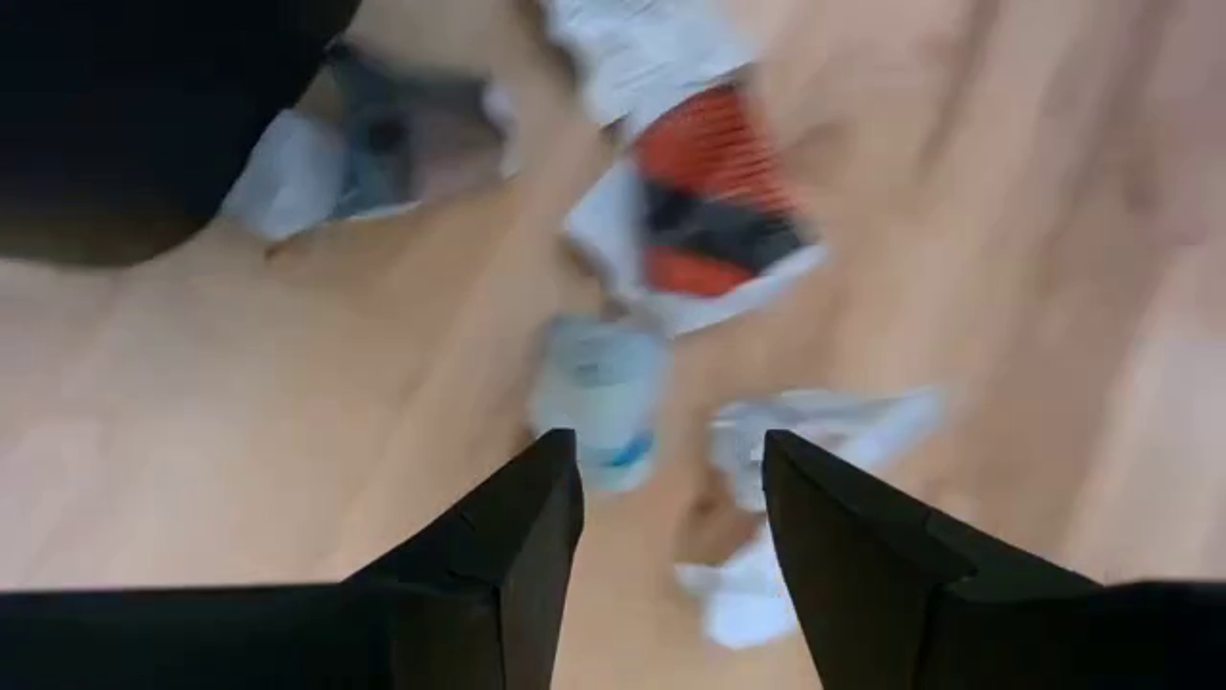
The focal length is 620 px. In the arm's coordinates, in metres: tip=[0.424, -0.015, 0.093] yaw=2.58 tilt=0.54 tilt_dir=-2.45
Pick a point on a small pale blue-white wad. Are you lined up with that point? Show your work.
Small pale blue-white wad: pixel (598, 391)
Going straight down, the gripper lands at: (616, 458)
Error right in the image ≈ -0.006 m
Error up in the image ≈ 0.017 m
Image right, in the arm's axes = (cos(yaw), sin(yaw)) = (cos(2.58), sin(2.58)) = (-0.846, 0.533)
Image up, in the arm's axes = (-sin(yaw), cos(yaw)) = (-0.533, -0.846)
Move = error right × image right + error up × image up = -0.006 × (-0.846, 0.533) + 0.017 × (-0.533, -0.846) = (-0.004, -0.018) m
Goal = tip + move = (0.424, -0.015) + (-0.004, -0.018) = (0.420, -0.033) m
Distance to move = √((-0.004)² + (-0.018)²) = 0.018 m
Lined up (within 0.02 m)? 0.018 < 0.02, so yes
